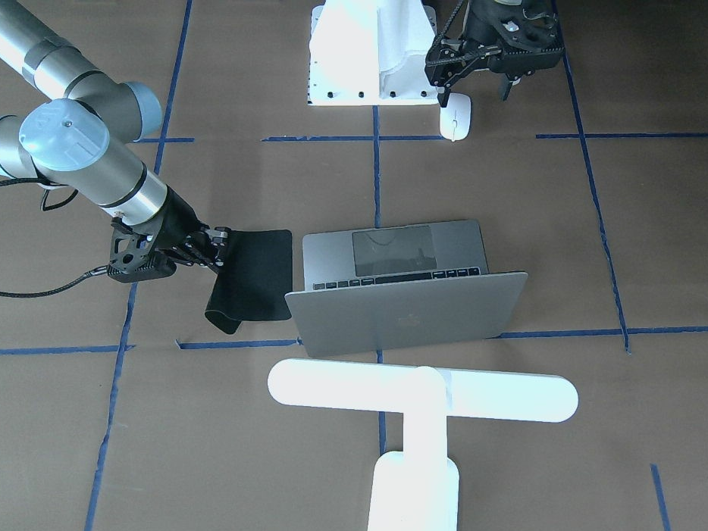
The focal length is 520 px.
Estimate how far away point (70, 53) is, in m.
0.71
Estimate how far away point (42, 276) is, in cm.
85.1
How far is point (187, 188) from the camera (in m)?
0.93
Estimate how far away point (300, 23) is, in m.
1.11
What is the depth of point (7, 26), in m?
0.69
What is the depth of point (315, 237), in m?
0.90
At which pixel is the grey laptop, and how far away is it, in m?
(399, 289), 0.653 m
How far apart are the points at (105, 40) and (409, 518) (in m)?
1.13
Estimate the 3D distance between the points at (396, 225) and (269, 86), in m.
0.40
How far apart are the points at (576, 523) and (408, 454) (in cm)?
43.0
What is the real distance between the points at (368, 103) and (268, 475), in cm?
68.9
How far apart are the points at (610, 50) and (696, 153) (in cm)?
29.7
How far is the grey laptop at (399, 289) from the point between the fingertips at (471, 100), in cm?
29.6
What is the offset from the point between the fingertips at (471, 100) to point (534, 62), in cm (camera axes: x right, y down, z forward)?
5.0, 1.4, -16.4
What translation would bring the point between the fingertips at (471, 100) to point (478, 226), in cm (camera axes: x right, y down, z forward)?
3.2, 16.1, 18.8
